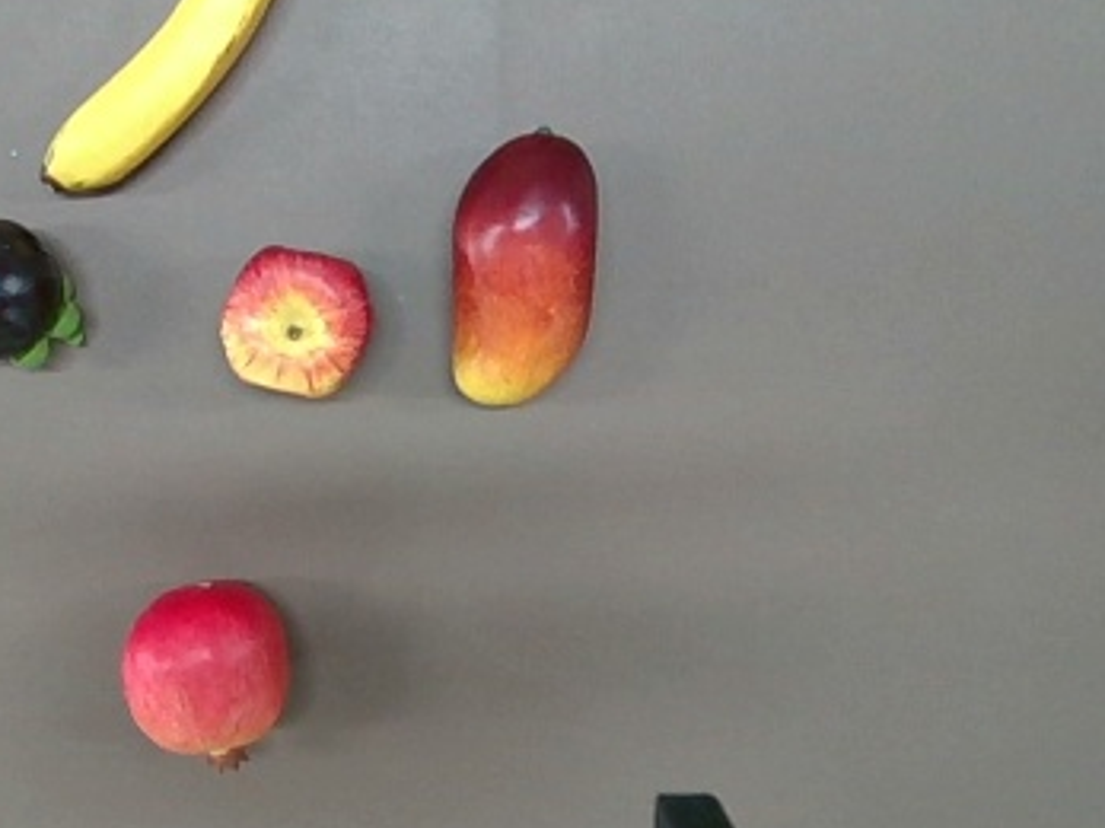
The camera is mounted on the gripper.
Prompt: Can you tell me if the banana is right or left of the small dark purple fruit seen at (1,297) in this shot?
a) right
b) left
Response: a) right

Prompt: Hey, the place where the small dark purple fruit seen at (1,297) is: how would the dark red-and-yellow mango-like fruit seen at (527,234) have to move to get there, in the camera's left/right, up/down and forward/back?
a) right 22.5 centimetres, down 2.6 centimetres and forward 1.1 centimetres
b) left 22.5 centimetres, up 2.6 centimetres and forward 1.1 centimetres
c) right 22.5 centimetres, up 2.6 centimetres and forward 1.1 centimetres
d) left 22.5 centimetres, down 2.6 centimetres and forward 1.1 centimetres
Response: d) left 22.5 centimetres, down 2.6 centimetres and forward 1.1 centimetres

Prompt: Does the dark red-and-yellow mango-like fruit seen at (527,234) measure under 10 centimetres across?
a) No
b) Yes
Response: b) Yes

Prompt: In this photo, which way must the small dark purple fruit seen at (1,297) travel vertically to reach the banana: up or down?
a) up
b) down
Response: a) up

